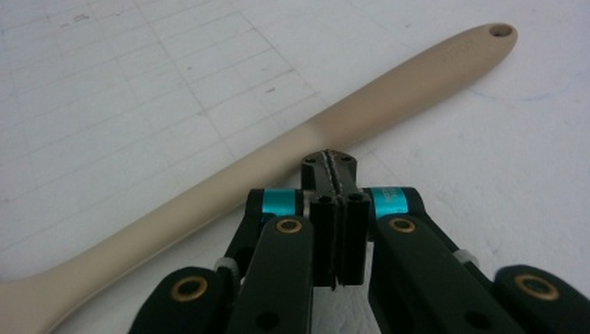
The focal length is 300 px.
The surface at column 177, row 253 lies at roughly 9.0 cm from the camera.
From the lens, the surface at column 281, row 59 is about 15.2 cm away.
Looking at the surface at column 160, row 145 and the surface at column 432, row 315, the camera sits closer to the surface at column 432, row 315.
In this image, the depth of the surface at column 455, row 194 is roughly 11.2 cm.
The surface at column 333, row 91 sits 14.0 cm from the camera.
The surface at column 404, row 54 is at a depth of 15.3 cm.
